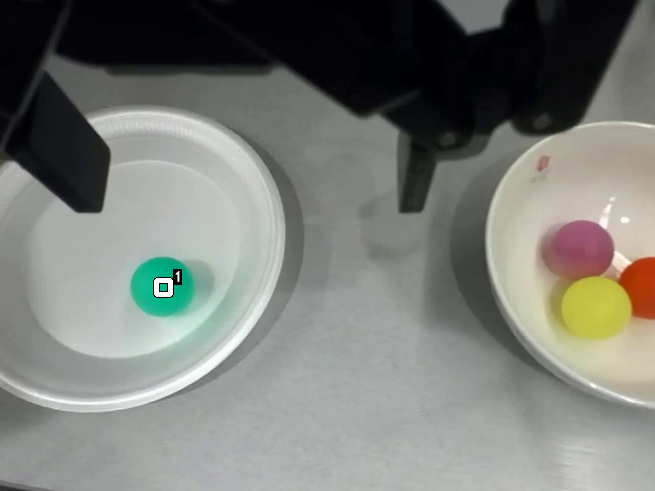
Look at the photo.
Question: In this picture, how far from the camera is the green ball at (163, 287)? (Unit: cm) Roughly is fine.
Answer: 35

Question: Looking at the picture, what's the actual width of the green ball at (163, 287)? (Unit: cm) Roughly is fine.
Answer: 4

